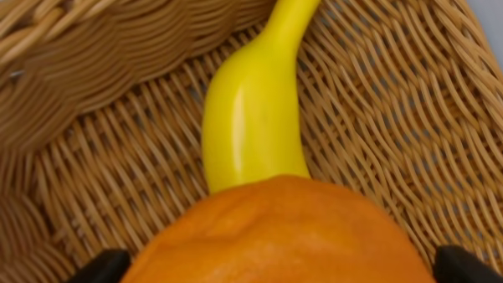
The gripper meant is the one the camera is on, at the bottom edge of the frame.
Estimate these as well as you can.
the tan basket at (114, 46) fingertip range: 3.7 in
